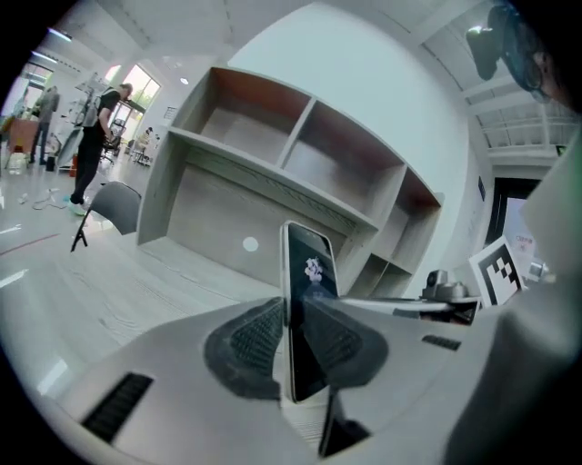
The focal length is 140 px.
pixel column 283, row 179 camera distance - 31.8 centimeters
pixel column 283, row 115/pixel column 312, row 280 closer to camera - pixel column 312, row 280
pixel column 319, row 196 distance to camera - 31.0 centimeters
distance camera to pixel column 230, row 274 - 41.3 centimeters
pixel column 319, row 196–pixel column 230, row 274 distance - 36.0 centimeters
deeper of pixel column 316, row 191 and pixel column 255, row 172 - pixel column 255, row 172
